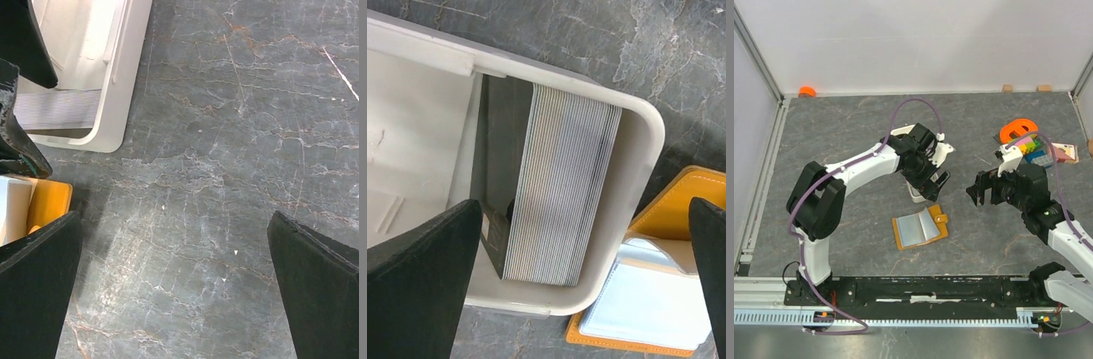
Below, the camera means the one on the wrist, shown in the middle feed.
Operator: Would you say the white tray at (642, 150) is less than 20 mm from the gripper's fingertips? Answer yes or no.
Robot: no
